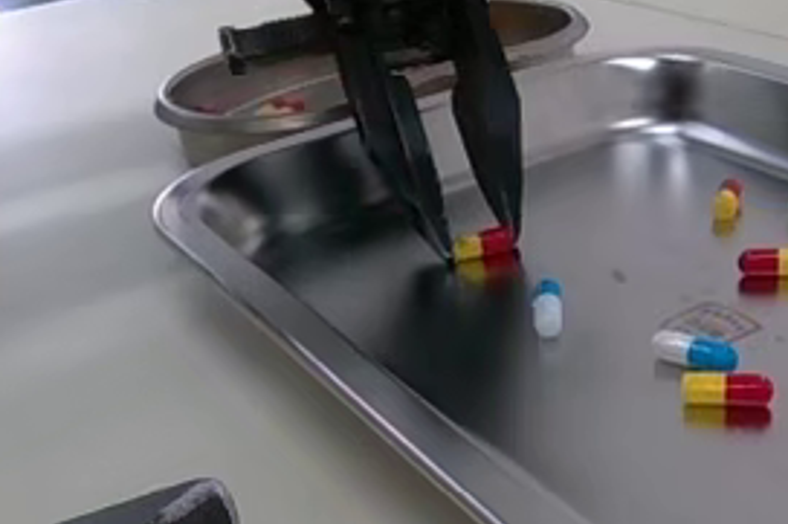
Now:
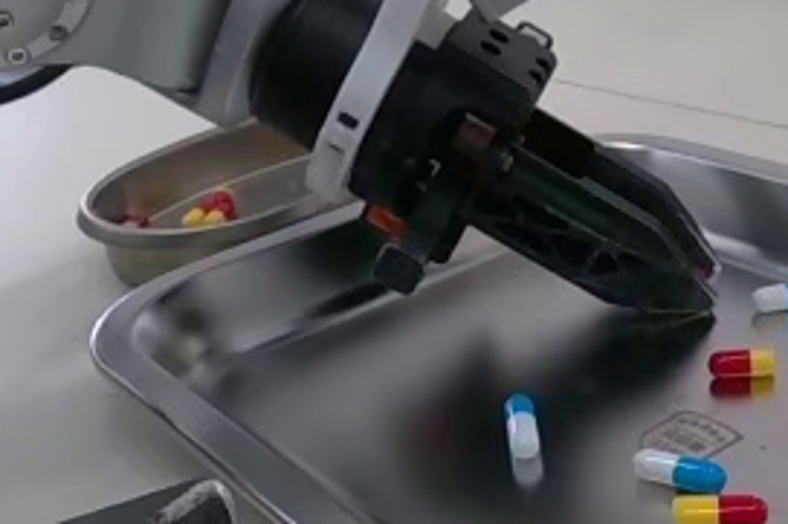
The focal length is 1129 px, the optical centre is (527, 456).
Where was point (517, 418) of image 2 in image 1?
[544, 299]
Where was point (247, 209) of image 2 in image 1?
[315, 106]
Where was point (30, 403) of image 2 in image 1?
[97, 268]
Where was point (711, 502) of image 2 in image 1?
[718, 379]
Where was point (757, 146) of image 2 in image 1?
out of view
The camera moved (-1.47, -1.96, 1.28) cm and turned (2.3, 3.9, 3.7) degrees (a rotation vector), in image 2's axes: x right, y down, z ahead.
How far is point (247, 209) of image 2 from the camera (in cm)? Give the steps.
In image 1: (315, 106)
Lens distortion: small
Without the rotation = (315, 106) rotated by (-2.3, -3.9, -3.7) degrees = (216, 167)
Parallax in y = 167 - 209 = -42 px
Pixels from centre = 167 - 456 = -289 px
Depth = (focal length * move down - pixels from centre * move ahead) / parallax = (1129 * (-1.96) - (-289) * 1.28) / (-42) = (-2212.84 - (-369.92)) / (-42) = -1842.92 / (-42) = 43.9 cm
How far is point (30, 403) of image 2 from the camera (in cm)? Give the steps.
In image 1: (97, 268)
Lens distortion: small
Without the rotation = (97, 268) rotated by (-2.3, -3.9, -3.7) degrees = (-1, 341)
Parallax in y = 341 - 403 = -62 px
Pixels from centre = 341 - 456 = -115 px
Depth = (focal length * move down - pixels from centre * move ahead) / parallax = (1129 * (-1.96) - (-115) * 1.28) / (-62) = (-2212.84 - (-147.2)) / (-62) = -2065.64 / (-62) = 33.3 cm
